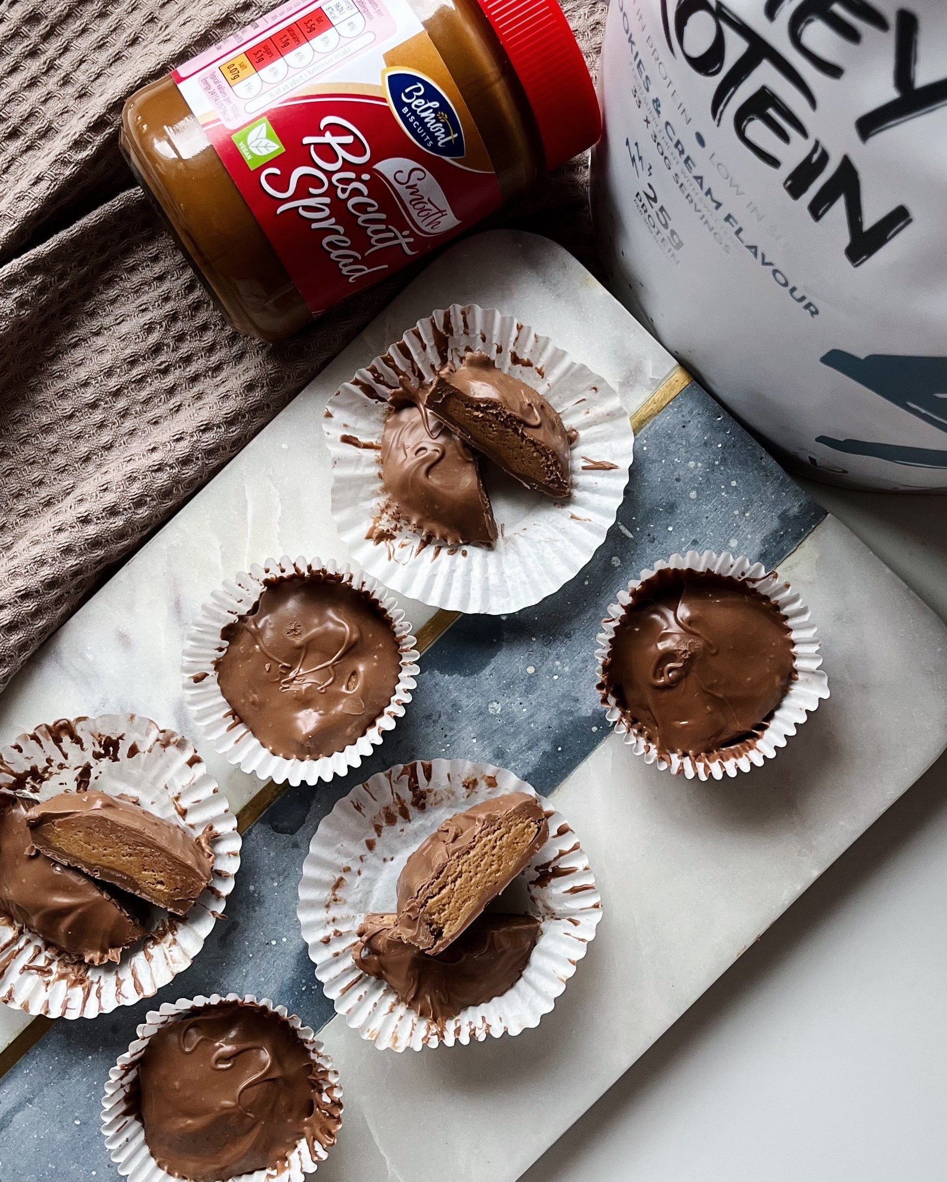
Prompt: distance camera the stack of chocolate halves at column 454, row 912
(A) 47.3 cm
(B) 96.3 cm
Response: (A) 47.3 cm

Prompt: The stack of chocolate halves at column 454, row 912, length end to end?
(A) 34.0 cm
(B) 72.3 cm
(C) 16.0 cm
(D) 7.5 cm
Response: (D) 7.5 cm

